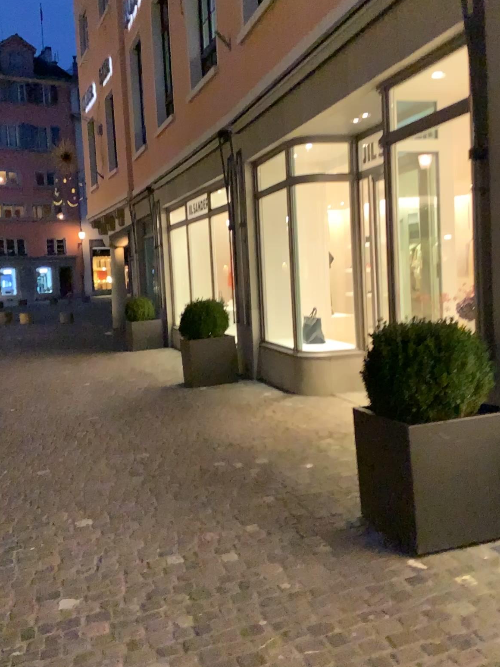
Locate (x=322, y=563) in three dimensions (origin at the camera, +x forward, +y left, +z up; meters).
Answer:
(3.14, -0.33, -1.03)

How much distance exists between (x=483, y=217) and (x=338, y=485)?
1.76 metres

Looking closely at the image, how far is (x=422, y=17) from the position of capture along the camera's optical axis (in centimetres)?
410

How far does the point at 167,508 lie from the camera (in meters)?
4.02

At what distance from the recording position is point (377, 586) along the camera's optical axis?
2.87 metres

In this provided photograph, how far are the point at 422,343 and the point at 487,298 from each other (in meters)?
0.67

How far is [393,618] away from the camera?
2592mm

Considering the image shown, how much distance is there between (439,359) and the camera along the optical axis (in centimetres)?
321

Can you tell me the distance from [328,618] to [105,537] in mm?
1455

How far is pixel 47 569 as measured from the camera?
10.9 feet

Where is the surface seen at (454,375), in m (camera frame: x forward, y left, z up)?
(3.20, -0.95, -0.20)

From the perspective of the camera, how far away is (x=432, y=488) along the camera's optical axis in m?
3.13

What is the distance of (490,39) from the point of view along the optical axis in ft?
11.3

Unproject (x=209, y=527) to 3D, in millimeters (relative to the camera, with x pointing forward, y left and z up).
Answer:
(3669, 215, -1023)

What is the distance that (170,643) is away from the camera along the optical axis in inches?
100

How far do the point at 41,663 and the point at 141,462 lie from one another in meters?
2.51
